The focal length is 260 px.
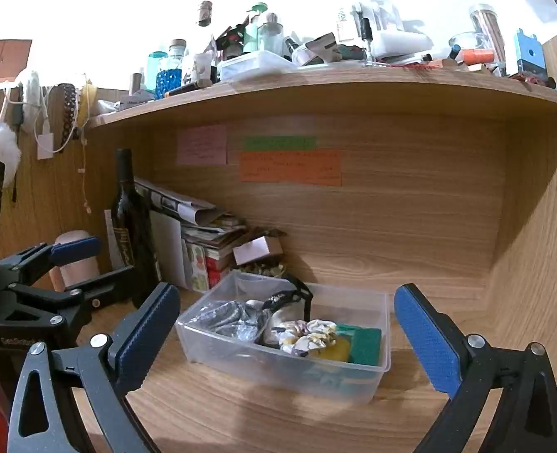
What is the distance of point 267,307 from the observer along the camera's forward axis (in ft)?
1.143

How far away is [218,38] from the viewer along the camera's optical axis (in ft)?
1.221

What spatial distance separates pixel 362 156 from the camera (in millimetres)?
423

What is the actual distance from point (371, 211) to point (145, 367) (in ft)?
1.437

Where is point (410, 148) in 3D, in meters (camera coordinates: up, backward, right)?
(0.132, -0.385, 0.226)

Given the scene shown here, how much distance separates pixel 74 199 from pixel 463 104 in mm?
674

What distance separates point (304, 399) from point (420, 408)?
146 millimetres

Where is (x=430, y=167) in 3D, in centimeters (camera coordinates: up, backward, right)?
(10.1, -38.0, 26.3)

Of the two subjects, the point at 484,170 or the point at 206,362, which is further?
the point at 484,170

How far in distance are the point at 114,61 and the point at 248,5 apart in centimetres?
45.2

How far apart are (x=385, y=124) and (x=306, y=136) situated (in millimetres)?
146

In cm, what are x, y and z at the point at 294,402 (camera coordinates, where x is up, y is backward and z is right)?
(-21.3, -25.7, 1.7)

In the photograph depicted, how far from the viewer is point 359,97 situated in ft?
0.879

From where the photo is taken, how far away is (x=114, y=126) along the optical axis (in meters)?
0.404

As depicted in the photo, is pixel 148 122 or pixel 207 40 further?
pixel 148 122

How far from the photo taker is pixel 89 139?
403 millimetres

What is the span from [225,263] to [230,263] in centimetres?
1.6

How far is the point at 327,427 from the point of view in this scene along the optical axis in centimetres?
21.8

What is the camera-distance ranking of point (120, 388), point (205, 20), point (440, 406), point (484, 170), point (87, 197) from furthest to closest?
point (87, 197), point (484, 170), point (205, 20), point (440, 406), point (120, 388)

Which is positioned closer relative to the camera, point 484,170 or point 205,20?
point 205,20

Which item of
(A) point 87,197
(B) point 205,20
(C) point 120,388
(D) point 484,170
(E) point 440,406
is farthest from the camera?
(A) point 87,197

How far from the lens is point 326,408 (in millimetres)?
245

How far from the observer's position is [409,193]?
0.408 m
